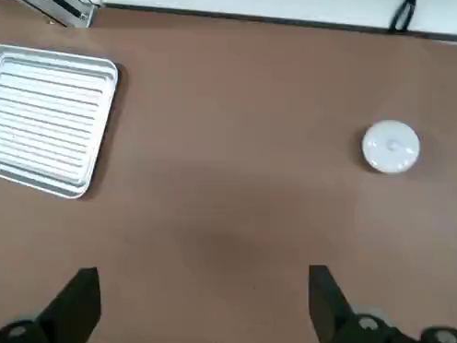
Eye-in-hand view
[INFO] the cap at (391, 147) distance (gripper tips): 0.25 m
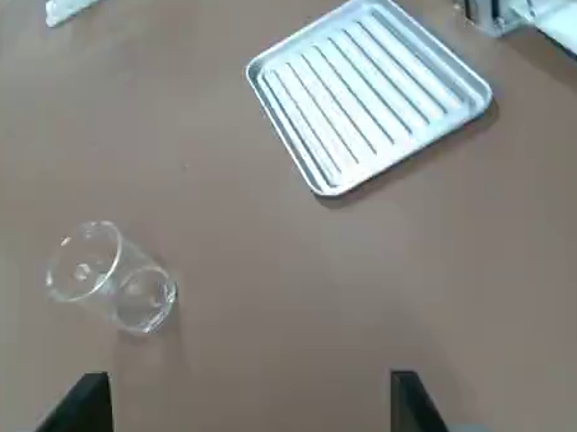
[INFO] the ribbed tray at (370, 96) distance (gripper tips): 0.43 m
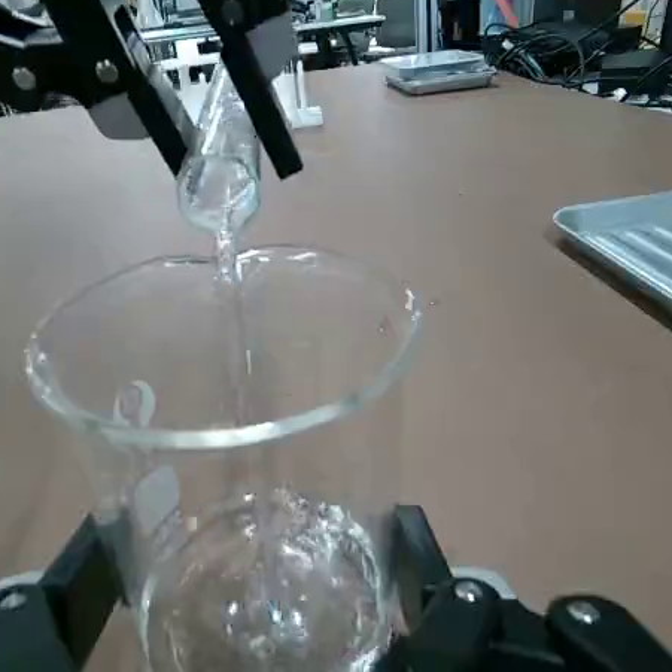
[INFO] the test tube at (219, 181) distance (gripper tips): 0.10 m
